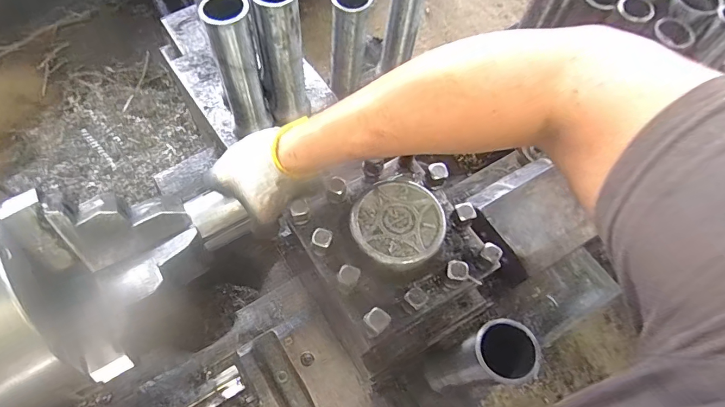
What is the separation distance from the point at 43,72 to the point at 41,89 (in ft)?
0.24

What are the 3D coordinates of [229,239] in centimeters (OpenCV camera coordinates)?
(-14.3, 3.8, 42.6)

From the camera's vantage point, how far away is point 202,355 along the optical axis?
524mm

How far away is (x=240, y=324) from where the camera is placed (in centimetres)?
54.3

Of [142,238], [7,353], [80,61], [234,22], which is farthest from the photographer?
[80,61]

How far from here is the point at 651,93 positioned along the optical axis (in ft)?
0.76

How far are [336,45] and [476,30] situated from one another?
1867 millimetres

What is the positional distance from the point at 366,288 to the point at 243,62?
303 mm

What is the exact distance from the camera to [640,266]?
22.0cm

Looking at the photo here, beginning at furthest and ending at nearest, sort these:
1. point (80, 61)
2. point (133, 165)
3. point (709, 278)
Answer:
point (80, 61)
point (133, 165)
point (709, 278)

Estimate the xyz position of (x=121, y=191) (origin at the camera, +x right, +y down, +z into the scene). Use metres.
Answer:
(-0.541, -0.027, 0.872)

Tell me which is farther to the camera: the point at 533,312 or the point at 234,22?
the point at 533,312

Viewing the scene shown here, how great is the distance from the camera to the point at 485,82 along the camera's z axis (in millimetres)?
272

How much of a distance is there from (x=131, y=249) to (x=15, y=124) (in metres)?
1.96

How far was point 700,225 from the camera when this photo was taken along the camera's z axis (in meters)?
0.20

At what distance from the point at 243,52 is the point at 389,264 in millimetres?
299

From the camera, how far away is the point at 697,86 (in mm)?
220

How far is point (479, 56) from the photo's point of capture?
27.7 centimetres

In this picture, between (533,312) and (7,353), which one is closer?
(7,353)

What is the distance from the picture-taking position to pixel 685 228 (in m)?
0.20

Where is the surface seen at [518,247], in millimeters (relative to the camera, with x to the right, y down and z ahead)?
(175, 52, 492)

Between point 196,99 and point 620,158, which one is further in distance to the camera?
point 196,99

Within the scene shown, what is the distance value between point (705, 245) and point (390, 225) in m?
0.21
